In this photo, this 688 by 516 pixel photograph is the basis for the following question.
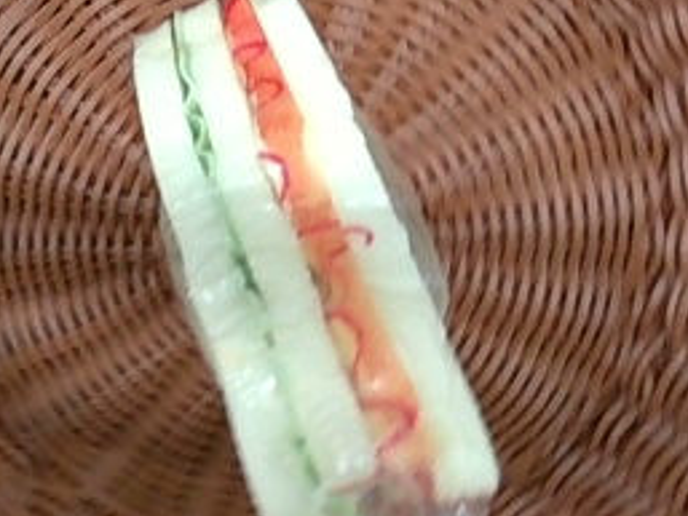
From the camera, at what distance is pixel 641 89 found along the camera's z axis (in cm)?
30.5

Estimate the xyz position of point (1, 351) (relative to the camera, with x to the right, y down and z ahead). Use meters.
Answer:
(-0.107, 0.029, 0.316)

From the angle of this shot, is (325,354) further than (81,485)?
No

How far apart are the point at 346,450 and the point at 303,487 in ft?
0.041

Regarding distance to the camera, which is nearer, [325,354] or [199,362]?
[325,354]

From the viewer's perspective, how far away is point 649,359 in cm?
31.7

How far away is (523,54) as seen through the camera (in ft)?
0.984

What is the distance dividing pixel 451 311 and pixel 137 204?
0.325 feet

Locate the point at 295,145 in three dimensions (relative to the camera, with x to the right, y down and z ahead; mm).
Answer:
(-11, -25, 233)

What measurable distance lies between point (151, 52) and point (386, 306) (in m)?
0.098

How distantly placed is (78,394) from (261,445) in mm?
120

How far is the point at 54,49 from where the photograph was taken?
295mm

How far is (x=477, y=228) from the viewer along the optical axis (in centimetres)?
31.0

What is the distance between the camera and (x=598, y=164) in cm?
30.7

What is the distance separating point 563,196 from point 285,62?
10.8 centimetres

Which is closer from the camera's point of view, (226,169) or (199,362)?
(226,169)

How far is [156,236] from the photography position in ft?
1.003

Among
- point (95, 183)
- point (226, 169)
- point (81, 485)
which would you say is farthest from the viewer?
point (81, 485)

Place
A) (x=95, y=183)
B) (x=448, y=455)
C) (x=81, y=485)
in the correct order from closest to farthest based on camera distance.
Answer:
(x=448, y=455) < (x=95, y=183) < (x=81, y=485)

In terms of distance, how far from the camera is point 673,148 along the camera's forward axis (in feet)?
1.003

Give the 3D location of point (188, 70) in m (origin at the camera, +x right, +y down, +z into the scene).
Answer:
(-0.038, -0.046, 0.250)

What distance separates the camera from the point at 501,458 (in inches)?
12.96

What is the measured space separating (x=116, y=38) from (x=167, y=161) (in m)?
0.066
